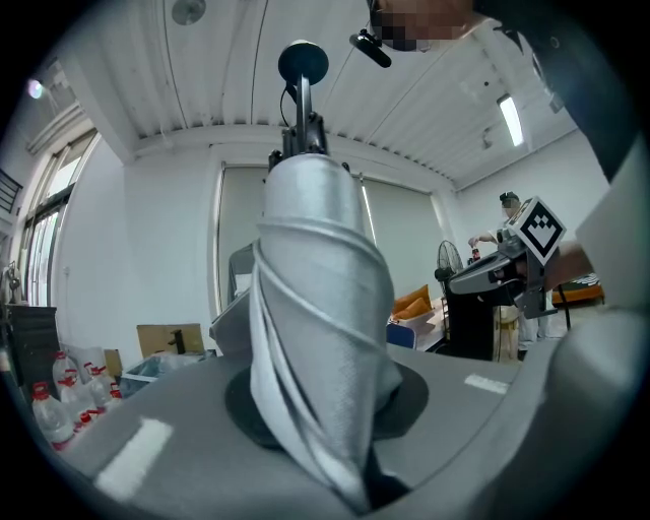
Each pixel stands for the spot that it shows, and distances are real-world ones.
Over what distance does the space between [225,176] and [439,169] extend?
3.64 m

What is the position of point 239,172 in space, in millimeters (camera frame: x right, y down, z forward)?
(-954, -968, 1428)

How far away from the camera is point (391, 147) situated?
6.282ft

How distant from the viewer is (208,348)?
86.7 centimetres

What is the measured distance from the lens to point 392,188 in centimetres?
224.1

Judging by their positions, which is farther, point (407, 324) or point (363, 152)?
point (363, 152)

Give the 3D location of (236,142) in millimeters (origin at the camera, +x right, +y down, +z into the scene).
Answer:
(-957, -1253, 1265)

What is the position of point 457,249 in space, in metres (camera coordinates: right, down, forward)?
(2.401, -0.188, 2.288)

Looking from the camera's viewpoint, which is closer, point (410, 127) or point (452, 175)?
point (410, 127)

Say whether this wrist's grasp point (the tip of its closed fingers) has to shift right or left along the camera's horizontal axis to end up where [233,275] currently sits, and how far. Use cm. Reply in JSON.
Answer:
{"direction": "left", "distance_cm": 57.6}

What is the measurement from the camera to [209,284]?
0.99m

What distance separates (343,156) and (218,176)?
1.48m

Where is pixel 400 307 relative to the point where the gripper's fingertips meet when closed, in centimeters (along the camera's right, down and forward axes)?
(83.7, 48.4, 147.8)

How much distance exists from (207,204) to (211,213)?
0.09 m

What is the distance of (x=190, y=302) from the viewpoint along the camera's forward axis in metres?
0.90

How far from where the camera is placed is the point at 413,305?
1.47 metres

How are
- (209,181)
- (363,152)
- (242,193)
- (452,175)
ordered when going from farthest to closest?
(452,175), (363,152), (242,193), (209,181)

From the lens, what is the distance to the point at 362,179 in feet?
6.66

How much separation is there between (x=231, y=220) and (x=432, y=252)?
9.375 feet

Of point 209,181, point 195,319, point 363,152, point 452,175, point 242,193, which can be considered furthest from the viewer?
point 452,175

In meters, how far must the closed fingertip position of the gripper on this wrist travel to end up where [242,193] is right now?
1.72

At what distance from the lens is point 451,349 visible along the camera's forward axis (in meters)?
1.04

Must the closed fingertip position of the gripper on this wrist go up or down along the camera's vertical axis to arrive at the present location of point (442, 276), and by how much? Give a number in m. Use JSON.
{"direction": "down", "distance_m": 0.151}

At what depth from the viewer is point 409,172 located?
218.2cm

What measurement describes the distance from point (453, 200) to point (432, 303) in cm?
243.4

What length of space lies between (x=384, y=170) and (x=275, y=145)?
1571mm

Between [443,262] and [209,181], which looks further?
[443,262]
